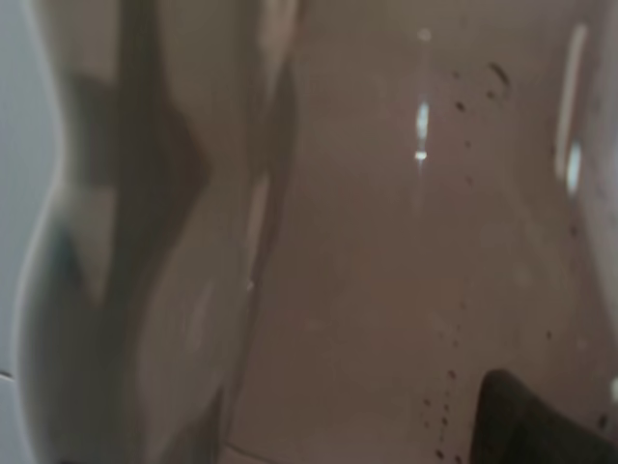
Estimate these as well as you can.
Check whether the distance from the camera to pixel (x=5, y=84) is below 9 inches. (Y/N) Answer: N
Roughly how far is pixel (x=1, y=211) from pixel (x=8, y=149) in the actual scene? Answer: 1.4 inches
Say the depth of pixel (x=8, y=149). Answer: 13.4 inches
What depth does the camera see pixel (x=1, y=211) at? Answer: 13.6 inches
